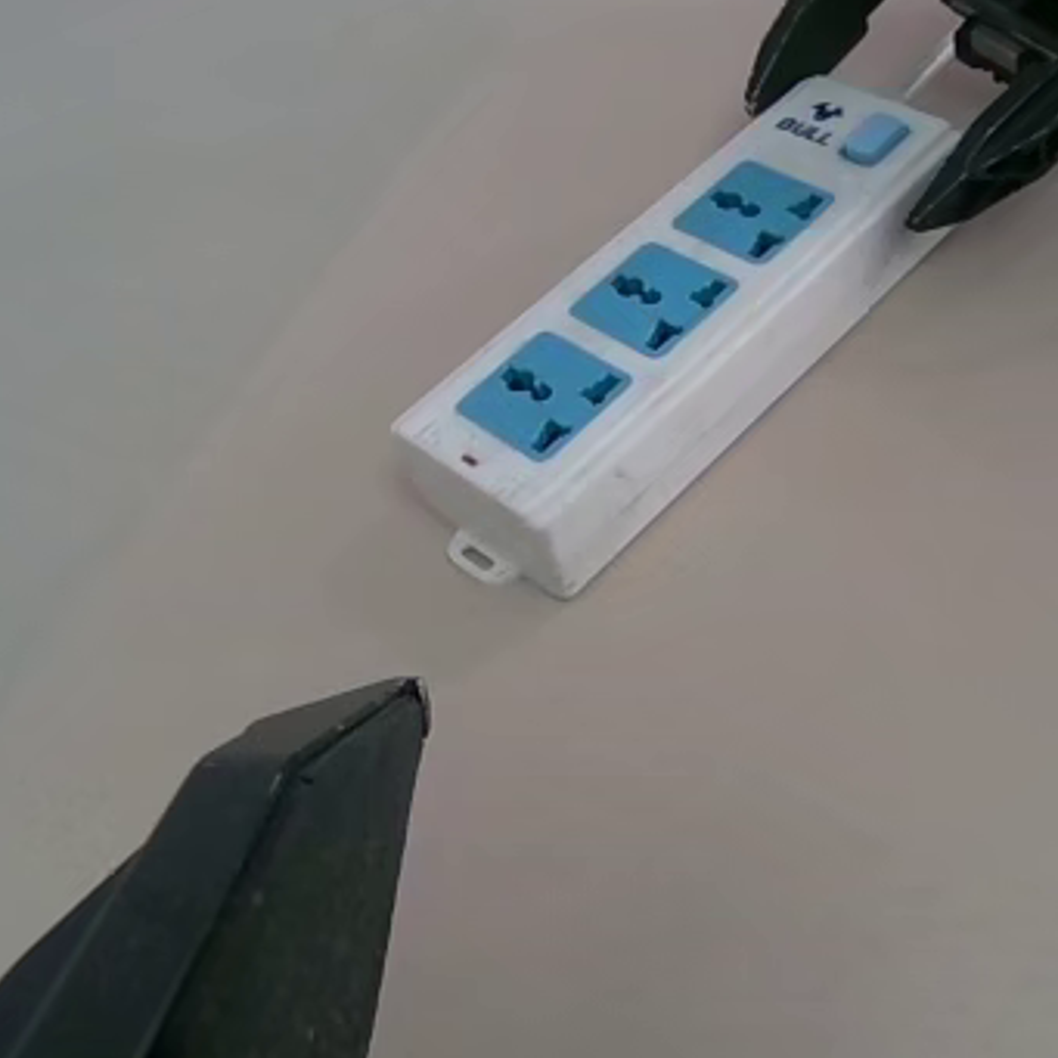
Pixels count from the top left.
Prompt: Using depth, how far is the blue switch near <879, 131> from the power strip near <569, 432>?
Response: Roughly 131mm.

Prompt: How long does the power strip near <569, 432> measure from end to end?
Response: Probably 180mm.

Prompt: Tell me the distance from the viewpoint to the blue switch near <879, 131>.
Response: Its depth is about 344mm.

Prompt: How far back from the lens is the power strip near <569, 432>?
Response: 301mm or so.

